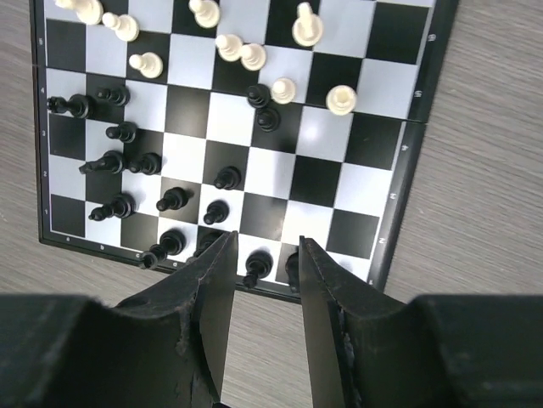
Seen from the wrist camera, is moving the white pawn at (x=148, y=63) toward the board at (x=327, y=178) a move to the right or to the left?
right

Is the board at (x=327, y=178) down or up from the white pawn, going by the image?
down

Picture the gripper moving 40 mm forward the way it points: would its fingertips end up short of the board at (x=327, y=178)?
yes

